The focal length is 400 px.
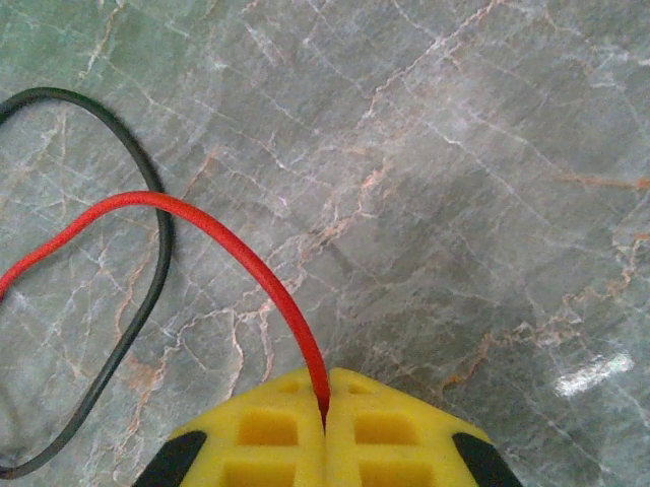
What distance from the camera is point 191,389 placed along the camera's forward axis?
112 millimetres

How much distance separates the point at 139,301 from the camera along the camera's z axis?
0.12 m

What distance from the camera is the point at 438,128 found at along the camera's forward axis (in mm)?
93

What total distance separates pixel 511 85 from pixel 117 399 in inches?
5.38

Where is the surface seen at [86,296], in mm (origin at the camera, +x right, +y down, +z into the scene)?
(-73, 17, 119)

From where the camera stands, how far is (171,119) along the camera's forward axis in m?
0.11

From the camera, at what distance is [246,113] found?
104 mm

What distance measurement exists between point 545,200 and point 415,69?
42mm

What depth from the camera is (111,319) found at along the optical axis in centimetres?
11.7

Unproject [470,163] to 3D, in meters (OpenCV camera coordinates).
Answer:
(0.033, -0.018, 0.092)

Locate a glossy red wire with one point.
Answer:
(204,217)

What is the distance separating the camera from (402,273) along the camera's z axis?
96mm

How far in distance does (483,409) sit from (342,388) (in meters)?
0.04

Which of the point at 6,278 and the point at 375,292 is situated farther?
the point at 6,278

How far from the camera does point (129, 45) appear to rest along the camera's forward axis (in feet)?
0.37

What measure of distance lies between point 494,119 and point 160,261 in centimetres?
9.2

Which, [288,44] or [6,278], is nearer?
[288,44]
